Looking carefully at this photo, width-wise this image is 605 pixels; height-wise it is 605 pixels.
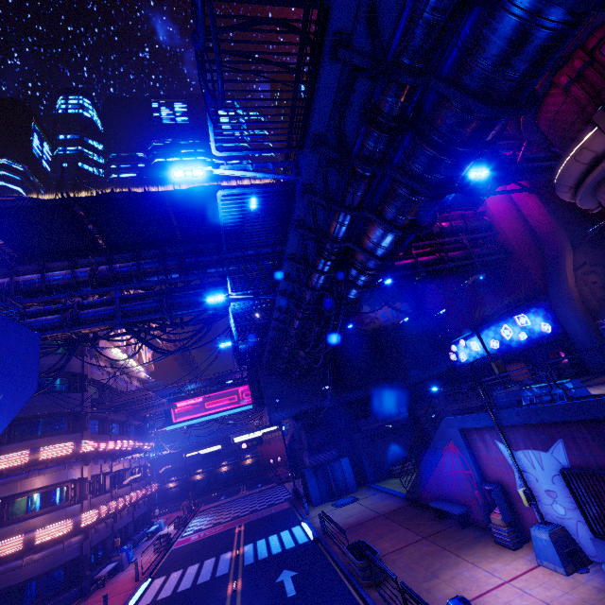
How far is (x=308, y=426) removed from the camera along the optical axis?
28.0 metres

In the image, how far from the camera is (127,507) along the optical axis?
95.0ft

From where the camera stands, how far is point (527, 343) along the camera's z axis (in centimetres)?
2364

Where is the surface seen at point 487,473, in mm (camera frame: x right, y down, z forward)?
(7957, 7346, 13023)

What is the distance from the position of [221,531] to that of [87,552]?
393 inches

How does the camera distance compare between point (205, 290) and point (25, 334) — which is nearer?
point (25, 334)

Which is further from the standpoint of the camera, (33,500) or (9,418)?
(33,500)

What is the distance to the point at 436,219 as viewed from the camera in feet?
29.1

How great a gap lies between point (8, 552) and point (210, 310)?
18.1 m

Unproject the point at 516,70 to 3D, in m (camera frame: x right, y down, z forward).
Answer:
(3.53, -3.82, 4.98)

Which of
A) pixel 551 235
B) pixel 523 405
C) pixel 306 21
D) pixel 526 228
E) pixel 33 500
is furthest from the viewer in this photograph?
pixel 526 228

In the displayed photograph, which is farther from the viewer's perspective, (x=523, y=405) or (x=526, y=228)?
(x=526, y=228)

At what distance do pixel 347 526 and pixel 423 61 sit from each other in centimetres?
2215

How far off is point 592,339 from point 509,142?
13325 mm

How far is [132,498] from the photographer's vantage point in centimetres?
2831

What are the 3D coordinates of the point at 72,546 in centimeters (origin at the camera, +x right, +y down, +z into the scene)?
(-1518, 1612, 1995)

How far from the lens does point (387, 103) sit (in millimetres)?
6008

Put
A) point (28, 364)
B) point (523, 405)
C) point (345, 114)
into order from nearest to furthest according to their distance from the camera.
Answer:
point (345, 114) < point (523, 405) < point (28, 364)

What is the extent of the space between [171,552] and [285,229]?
1123 inches

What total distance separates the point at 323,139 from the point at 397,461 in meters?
28.4

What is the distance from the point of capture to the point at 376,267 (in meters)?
10.6

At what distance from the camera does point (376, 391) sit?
31.5 metres

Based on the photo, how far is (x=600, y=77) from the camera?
11641mm
